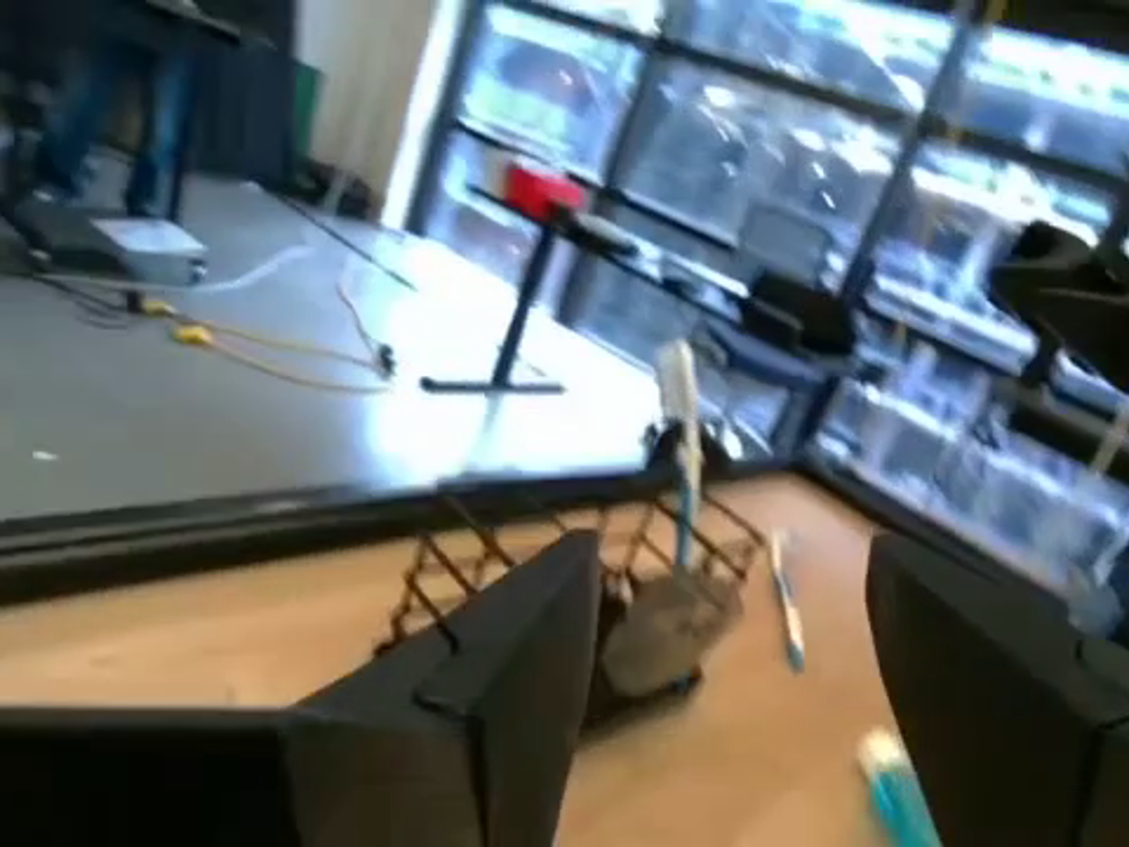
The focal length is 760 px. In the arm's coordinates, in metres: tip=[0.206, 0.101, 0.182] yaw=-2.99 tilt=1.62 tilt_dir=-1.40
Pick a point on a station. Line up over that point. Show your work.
Station: pixel (582, 584)
Spot straight below the gripper: below the picture
Error right in the picture: about -0.020 m
Error up in the picture: about -0.019 m, ignoring height (the point only appears above the landing spot because of the viewpoint)
Picture right, in the arm's axes = (cos(yaw), sin(yaw)) = (cos(-2.99), sin(-2.99)) = (-0.989, -0.151)
Picture up, in the arm's axes = (-sin(yaw), cos(yaw)) = (0.151, -0.989)
Move = error right * picture right + error up * picture up = -0.020 * (-0.989, -0.151) + (-0.019) * (0.151, -0.989) = (0.017, 0.022) m
Goal = tip + move = (0.206, 0.101) + (0.017, 0.022) = (0.223, 0.123) m
Distance to move = sqrt(0.017^2 + 0.022^2) = 0.028 m
Lined up before moving (within 0.02 m)? 0.028 >= 0.02, so no
